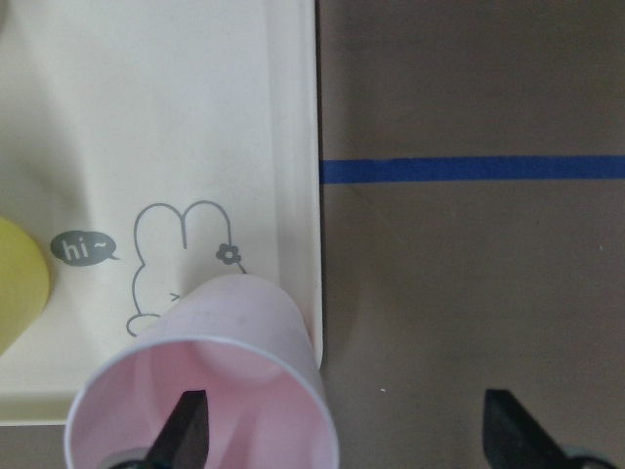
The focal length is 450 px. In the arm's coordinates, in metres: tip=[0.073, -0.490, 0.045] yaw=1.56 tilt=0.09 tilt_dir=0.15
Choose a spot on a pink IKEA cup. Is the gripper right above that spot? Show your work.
Pink IKEA cup: pixel (232, 341)
Spot straight below the gripper: (340, 336)
Error right in the picture ≈ -0.034 m
Error up in the picture ≈ 0.036 m
Picture right, in the arm's axes = (cos(yaw), sin(yaw)) = (cos(1.56), sin(1.56)) = (0.011, 1.000)
Picture up, in the arm's axes = (-sin(yaw), cos(yaw)) = (-1.000, 0.011)
Move = error right * picture right + error up * picture up = -0.034 * (0.011, 1.000) + 0.036 * (-1.000, 0.011) = (-0.036, -0.034) m
Goal = tip + move = (0.073, -0.490) + (-0.036, -0.034) = (0.037, -0.524) m
Length of the move = sqrt((-0.036)^2 + (-0.034)^2) = 0.050 m
Lined up (within 0.02 m)? 0.050 >= 0.02, so no
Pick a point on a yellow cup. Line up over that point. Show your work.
Yellow cup: pixel (24, 278)
Spot straight below the gripper: (340, 336)
Error right in the picture ≈ -0.126 m
Error up in the picture ≈ 0.038 m
Picture right, in the arm's axes = (cos(yaw), sin(yaw)) = (cos(1.56), sin(1.56)) = (0.011, 1.000)
Picture up, in the arm's axes = (-sin(yaw), cos(yaw)) = (-1.000, 0.011)
Move = error right * picture right + error up * picture up = -0.126 * (0.011, 1.000) + 0.038 * (-1.000, 0.011) = (-0.039, -0.126) m
Goal = tip + move = (0.073, -0.490) + (-0.039, -0.126) = (0.034, -0.616) m
Length of the move = sqrt((-0.039)^2 + (-0.126)^2) = 0.132 m
Lined up to begin with (within 0.02 m)? 0.132 >= 0.02, so no
